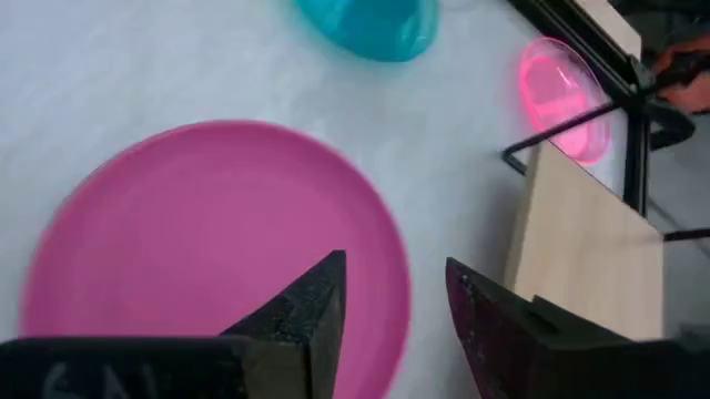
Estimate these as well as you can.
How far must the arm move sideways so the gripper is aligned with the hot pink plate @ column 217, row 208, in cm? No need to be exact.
10 centimetres left.
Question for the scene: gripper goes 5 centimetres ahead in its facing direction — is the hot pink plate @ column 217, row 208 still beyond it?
Yes.
